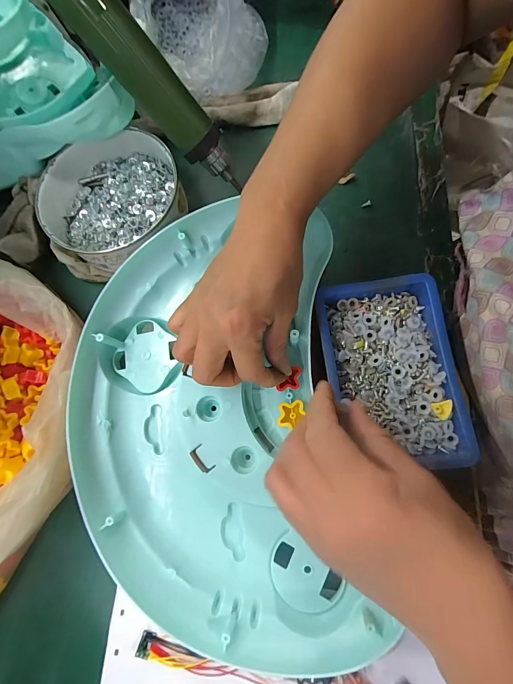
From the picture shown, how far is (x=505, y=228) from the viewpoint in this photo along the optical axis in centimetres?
23.8

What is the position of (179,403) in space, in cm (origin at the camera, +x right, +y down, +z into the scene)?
(-6.5, 5.2, 27.4)

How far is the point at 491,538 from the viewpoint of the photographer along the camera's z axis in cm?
28.1

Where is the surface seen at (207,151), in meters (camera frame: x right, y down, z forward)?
(-0.047, -0.183, 0.309)

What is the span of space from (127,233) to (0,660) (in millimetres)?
390

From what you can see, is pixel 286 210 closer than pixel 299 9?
Yes

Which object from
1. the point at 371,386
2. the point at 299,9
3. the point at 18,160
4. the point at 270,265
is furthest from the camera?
the point at 299,9

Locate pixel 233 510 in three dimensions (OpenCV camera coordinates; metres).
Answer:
(-0.018, 0.133, 0.253)

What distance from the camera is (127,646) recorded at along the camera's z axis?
0.855 feet

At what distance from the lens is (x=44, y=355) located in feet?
1.030

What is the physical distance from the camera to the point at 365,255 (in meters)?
0.326

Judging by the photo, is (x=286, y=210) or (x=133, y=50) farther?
(x=133, y=50)

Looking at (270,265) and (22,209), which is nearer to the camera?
(270,265)

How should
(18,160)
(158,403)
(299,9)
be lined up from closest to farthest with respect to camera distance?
(158,403) < (18,160) < (299,9)

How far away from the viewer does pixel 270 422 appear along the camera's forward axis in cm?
27.8

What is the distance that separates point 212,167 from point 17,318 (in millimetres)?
230

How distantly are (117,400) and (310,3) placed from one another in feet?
1.662

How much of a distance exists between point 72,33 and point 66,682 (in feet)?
1.792

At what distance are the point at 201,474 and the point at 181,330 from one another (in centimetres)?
11.6

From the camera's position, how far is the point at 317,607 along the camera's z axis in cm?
22.6

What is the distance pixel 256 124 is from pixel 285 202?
0.733 ft

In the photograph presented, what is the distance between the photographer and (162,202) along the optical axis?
0.311 metres

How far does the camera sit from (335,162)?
0.221 meters
